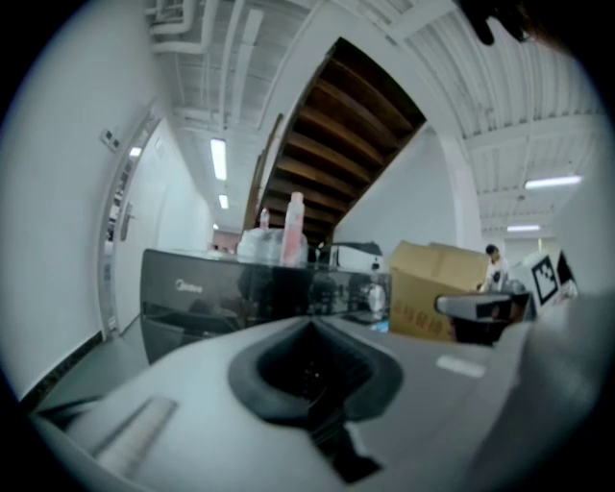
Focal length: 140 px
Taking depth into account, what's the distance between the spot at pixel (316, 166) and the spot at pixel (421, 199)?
About 3.9 feet apart.

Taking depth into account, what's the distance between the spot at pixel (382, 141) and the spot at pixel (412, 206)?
About 2.6 feet apart.

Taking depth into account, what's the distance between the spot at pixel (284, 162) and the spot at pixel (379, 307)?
About 5.0 feet apart.

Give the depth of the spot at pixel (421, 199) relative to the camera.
Looks like 4.1 feet.

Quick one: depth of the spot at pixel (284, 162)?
Estimated at 4.5 feet.

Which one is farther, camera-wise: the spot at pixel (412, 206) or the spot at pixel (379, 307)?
It would be the spot at pixel (412, 206).

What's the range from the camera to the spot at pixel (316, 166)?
That's 5.0 feet.

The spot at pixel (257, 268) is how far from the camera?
The depth is 0.8 feet.

